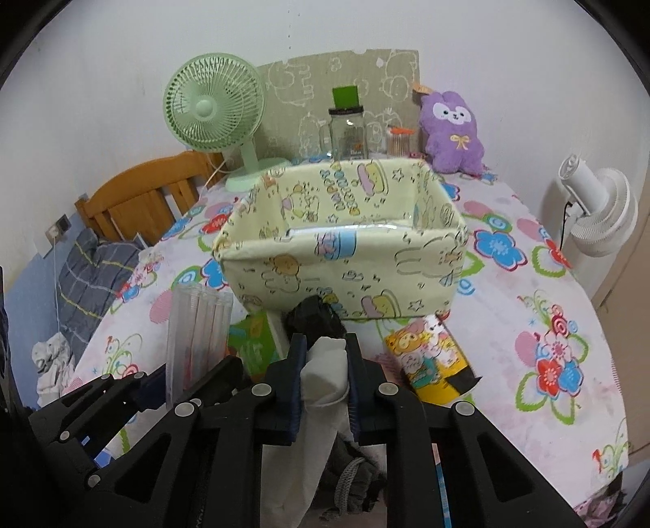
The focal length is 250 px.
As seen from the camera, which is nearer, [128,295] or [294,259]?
[294,259]

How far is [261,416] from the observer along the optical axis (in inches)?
2.69

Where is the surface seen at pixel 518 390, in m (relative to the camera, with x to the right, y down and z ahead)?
(0.167, 0.095, 0.148)

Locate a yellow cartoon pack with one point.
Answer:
[430, 360]

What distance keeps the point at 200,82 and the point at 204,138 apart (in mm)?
120

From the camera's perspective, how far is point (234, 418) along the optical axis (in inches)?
2.49

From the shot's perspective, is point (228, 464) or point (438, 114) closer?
point (228, 464)

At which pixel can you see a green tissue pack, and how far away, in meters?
(251, 345), 0.171 meters

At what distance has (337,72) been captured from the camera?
1.476ft

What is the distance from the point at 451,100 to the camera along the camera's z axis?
1.348 feet

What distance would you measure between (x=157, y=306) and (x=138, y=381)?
0.23 meters

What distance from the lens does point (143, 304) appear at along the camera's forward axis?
300 mm

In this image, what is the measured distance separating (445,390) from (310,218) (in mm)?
258

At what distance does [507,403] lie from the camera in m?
0.14

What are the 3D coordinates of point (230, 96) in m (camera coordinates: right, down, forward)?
(-0.163, -0.322, 0.334)

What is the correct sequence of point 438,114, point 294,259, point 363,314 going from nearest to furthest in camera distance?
point 294,259, point 363,314, point 438,114

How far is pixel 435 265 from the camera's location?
172mm

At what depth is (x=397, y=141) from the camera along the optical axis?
485 mm

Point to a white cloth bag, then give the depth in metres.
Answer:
[326, 366], 0.092 metres

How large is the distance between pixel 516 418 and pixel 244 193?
0.58m
